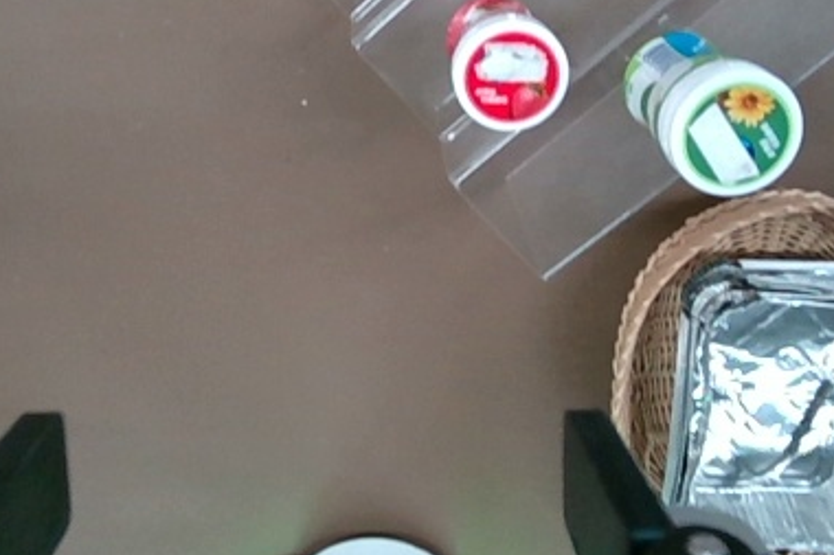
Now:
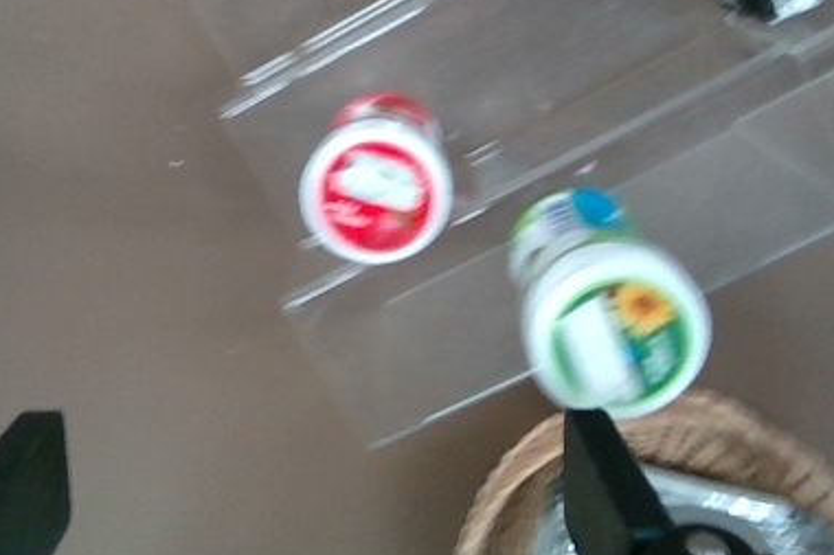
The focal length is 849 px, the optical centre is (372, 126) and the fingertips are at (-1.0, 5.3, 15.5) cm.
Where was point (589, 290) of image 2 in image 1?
[707, 100]
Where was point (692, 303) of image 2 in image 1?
[786, 93]
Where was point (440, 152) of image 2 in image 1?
[550, 30]
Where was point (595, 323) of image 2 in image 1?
[717, 124]
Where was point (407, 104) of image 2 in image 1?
[505, 0]
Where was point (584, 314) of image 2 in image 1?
[707, 119]
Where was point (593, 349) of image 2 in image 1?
[719, 144]
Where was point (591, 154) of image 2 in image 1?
[669, 4]
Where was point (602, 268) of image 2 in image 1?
[711, 82]
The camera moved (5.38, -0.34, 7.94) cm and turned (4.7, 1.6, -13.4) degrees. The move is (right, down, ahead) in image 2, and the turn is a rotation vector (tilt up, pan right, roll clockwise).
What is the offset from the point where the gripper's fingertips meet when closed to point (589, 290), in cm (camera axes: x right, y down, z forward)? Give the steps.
Same point in image 1: (707, 100)
Lens distortion: small
Corrected for the turn = (707, 100) rotated by (-4.7, -1.6, 13.4) degrees = (670, 244)
Disparity in x = 670 - 589 = 81 px
Pixels from centre = 670 - 372 = 298 px
Depth = (focal length * move right - pixels from centre * move ahead) / disparity = (849 * 5.38 - 298 * 7.94) / 81 = (4567.62 - 2366.12) / 81 = 2201.5 / 81 = 27.2 cm
Right of the camera = (x - centre x) * depth / focal length = (589 - 372) * 27.2 / 849 = 7.0 cm
Down from the camera = (y - centre y) * depth / focal length = (290 - 126) * 27.2 / 849 = 5.3 cm
Offset = (right, down, depth) - fingertips = (7.0, 5.3, 27.2) - (-1.0, 5.3, 15.5) = (8.0, 0.0, 11.7) cm
Between the fingers? no
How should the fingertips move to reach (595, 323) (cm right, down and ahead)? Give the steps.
Same point in image 1: (717, 124)
Lens distortion: small
Corrected for the turn = (717, 124) rotated by (-4.7, -1.6, 13.4) degrees = (675, 270)
Disparity in x = 675 - 595 = 80 px
Pixels from centre = 675 - 372 = 303 px
Depth = (focal length * move right - pixels from centre * move ahead) / disparity = (849 * 5.38 - 303 * 7.94) / 80 = (4567.62 - 2405.82) / 80 = 2161.8 / 80 = 27.0 cm
Right of the camera = (x - centre x) * depth / focal length = (595 - 372) * 27.0 / 849 = 7.1 cm
Down from the camera = (y - centre y) * depth / focal length = (323 - 126) * 27.0 / 849 = 6.3 cm
Offset = (right, down, depth) - fingertips = (7.1, 6.3, 27.0) - (-1.0, 5.3, 15.5) = (8.1, 1.0, 11.5) cm
Between the fingers? no
